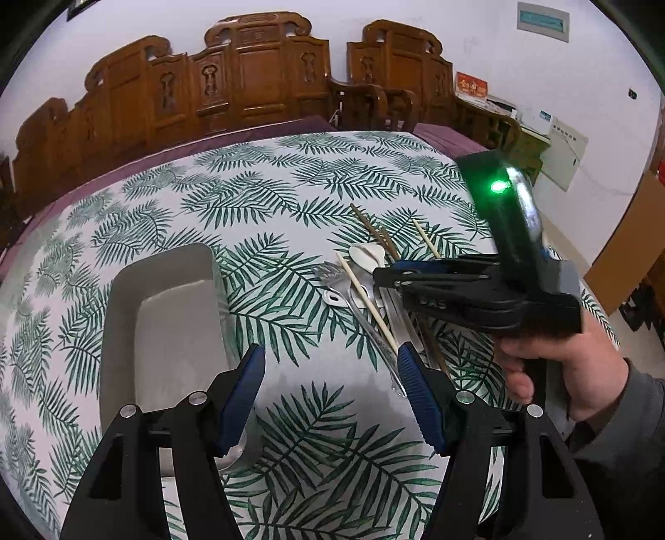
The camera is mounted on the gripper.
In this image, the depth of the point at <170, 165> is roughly 50.7 centimetres.
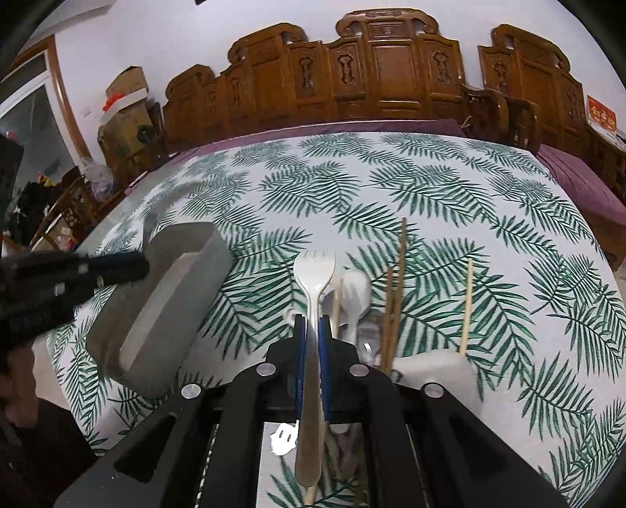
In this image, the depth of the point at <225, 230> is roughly 35.1 centimetres.
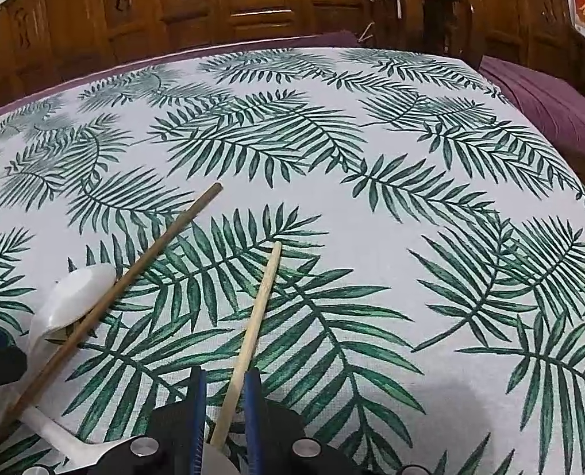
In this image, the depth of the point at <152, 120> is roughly 34.4 centimetres.
